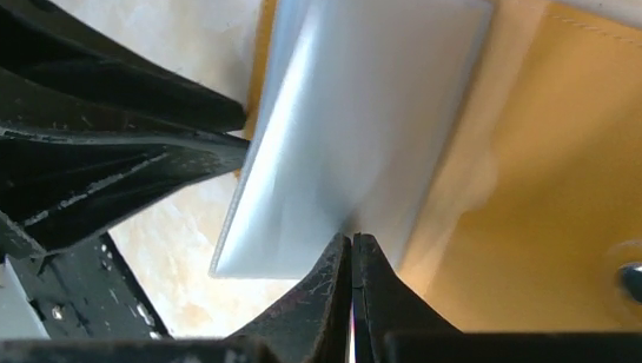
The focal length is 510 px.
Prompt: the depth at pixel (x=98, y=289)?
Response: ~32.7cm.

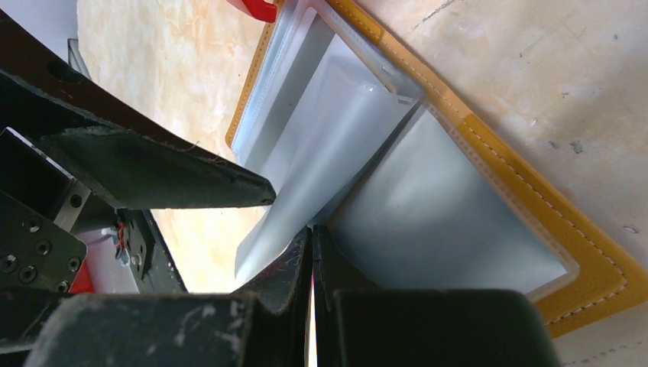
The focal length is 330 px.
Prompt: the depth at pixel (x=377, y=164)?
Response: ~12.1cm.

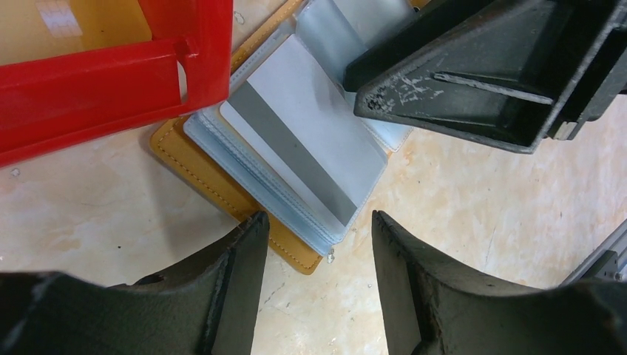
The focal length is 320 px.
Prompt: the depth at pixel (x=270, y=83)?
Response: ~14.2cm.

